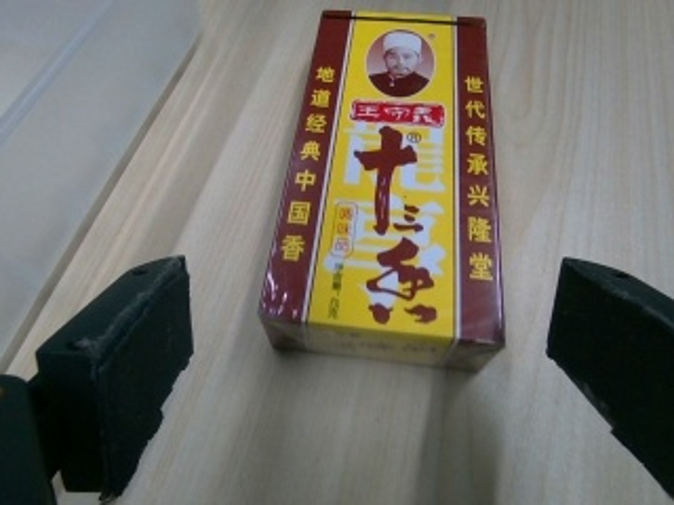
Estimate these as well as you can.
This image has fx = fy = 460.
deeper of point column 586, row 36 and point column 72, row 186:
Point column 586, row 36.
3D distance between point column 586, row 36 and point column 188, row 451:
22 cm.
point column 571, row 455 z distance from camera:
12 cm.
distance camera to point column 188, row 451:
12 cm.
point column 662, row 24 depth:
20 cm.
